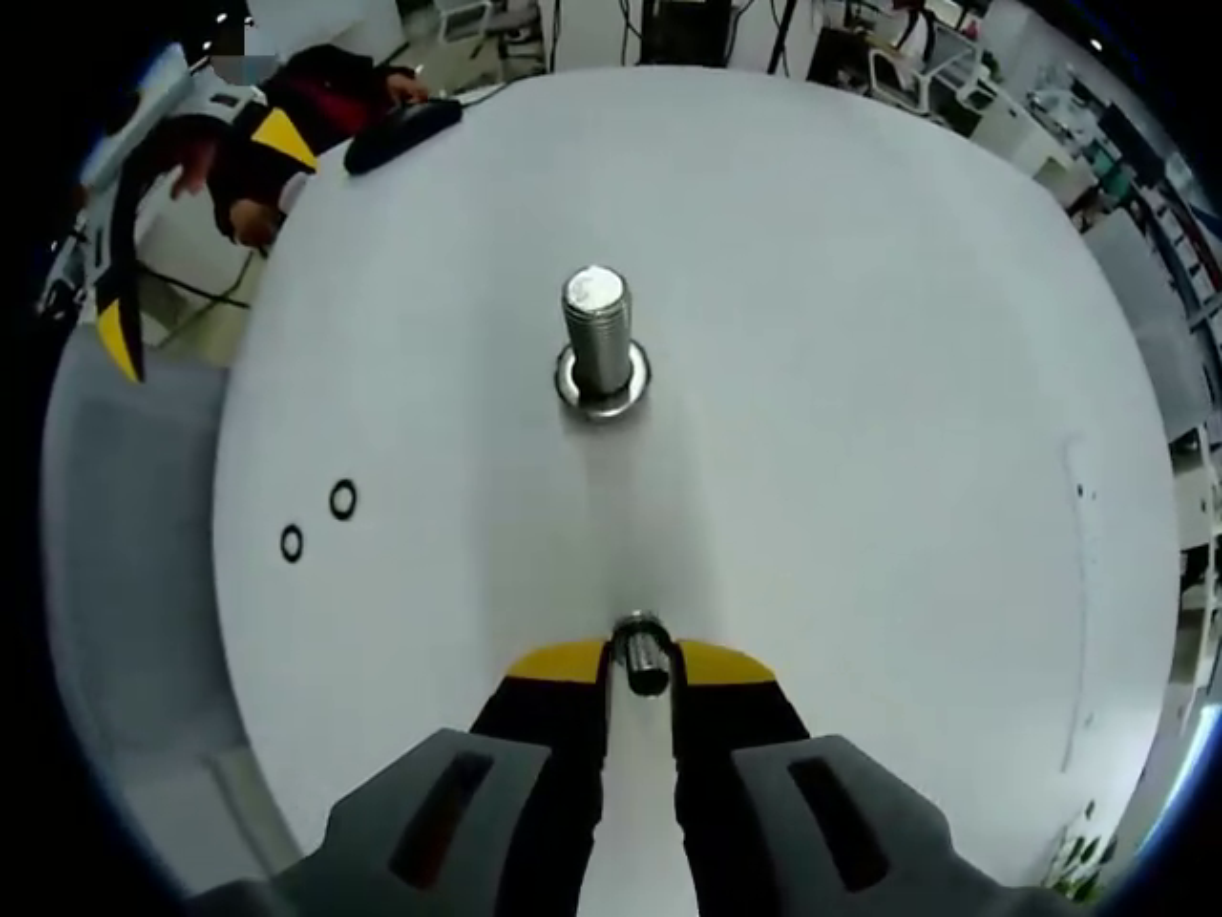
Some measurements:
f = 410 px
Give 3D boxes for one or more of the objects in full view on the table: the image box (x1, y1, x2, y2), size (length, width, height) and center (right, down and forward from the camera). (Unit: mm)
1. silver threaded bolt: [561, 266, 632, 399], [20, 18, 67], [-3, -33, 132] mm

